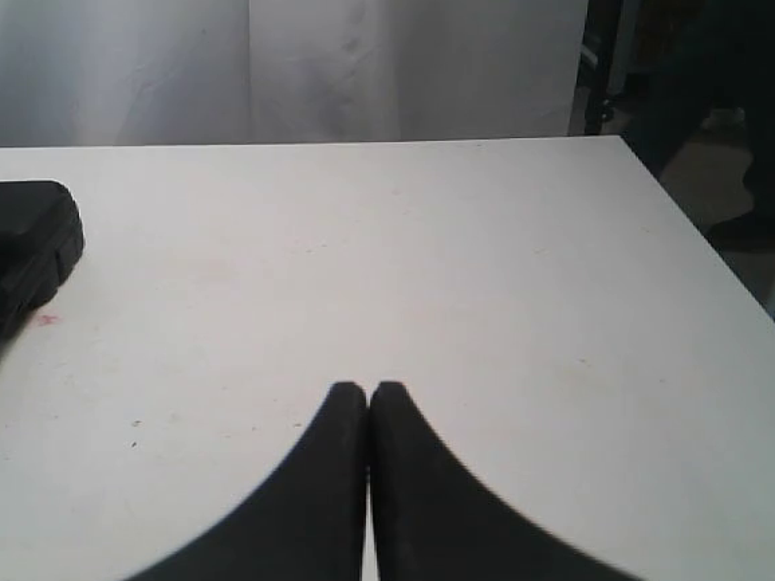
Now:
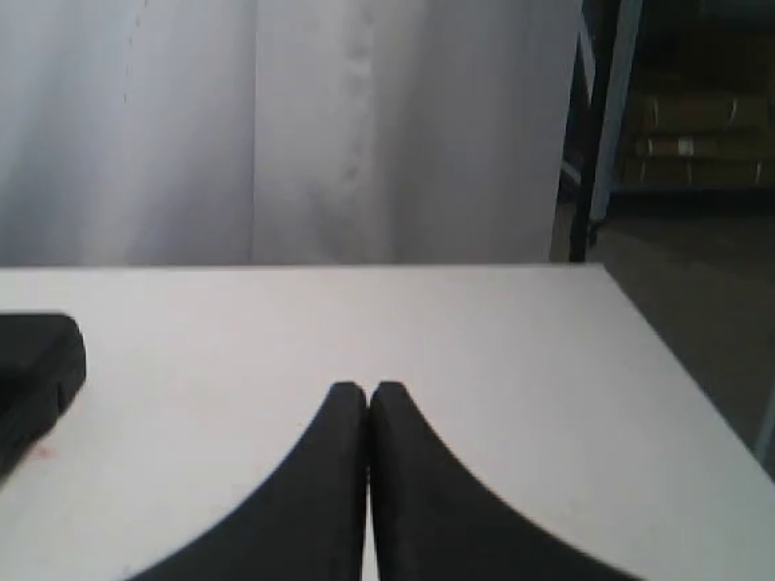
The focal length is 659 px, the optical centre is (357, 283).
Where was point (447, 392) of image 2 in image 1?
[451, 262]
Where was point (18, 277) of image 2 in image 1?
[9, 152]
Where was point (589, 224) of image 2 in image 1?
[606, 99]
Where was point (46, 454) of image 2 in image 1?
[49, 320]
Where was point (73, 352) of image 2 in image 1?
[68, 220]
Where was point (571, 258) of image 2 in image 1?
[587, 131]
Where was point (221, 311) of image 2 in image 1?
[220, 186]
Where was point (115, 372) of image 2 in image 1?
[114, 244]
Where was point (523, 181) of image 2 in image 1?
[536, 51]
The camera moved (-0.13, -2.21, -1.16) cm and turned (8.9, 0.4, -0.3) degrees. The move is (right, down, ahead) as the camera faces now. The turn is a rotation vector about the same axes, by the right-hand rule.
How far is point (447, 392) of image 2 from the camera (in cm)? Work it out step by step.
Match in image 1: (451, 262)
Lens distortion: small
Without the rotation = (451, 262) rotated by (-8.9, -0.4, 0.3) degrees = (447, 365)
Disparity in y = 365 - 392 = -27 px
Pixels from centre = 365 - 283 = 82 px
Depth = (focal length · move down - pixels from centre · move ahead) / disparity = (659 · (-2.21) - 82 · (-1.16)) / (-27) = (-1456.39 - (-95.12)) / (-27) = -1361.27 / (-27) = 50.4 cm
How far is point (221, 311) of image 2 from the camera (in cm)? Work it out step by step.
Match in image 1: (220, 186)
Lens distortion: small
Without the rotation = (220, 186) rotated by (-8.9, -0.4, 0.3) degrees = (217, 288)
Disparity in y = 288 - 311 = -23 px
Pixels from centre = 288 - 283 = 5 px
Depth = (focal length · move down - pixels from centre · move ahead) / disparity = (659 · (-2.21) - 5 · (-1.16)) / (-23) = (-1456.39 - (-5.8)) / (-23) = -1450.59 / (-23) = 63.1 cm
